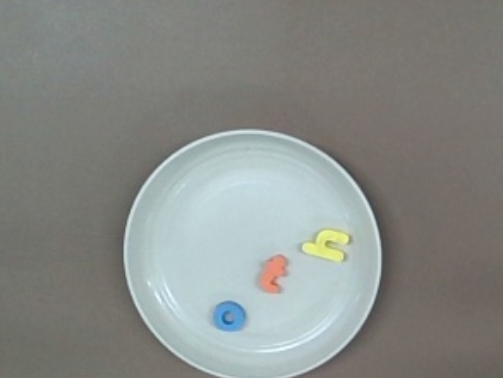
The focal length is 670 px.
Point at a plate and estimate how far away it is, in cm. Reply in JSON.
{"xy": [254, 243], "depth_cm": 53.1}
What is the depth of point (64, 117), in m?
0.52
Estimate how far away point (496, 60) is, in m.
0.50
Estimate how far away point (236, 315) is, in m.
0.54
